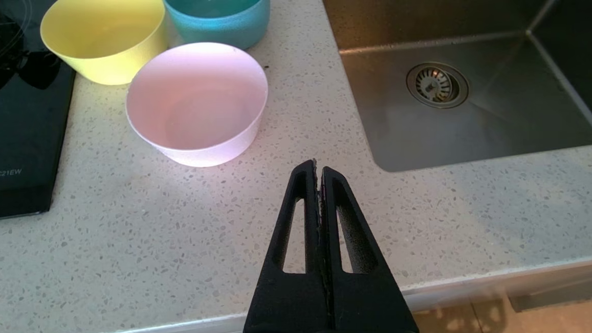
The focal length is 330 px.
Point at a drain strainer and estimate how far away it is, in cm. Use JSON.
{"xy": [437, 83], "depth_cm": 65.4}
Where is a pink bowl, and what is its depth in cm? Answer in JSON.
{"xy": [198, 88], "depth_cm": 32.1}
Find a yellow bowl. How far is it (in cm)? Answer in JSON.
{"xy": [103, 34], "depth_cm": 36.5}
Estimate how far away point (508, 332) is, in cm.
98.1
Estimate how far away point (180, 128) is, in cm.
31.0
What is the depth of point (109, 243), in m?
0.271
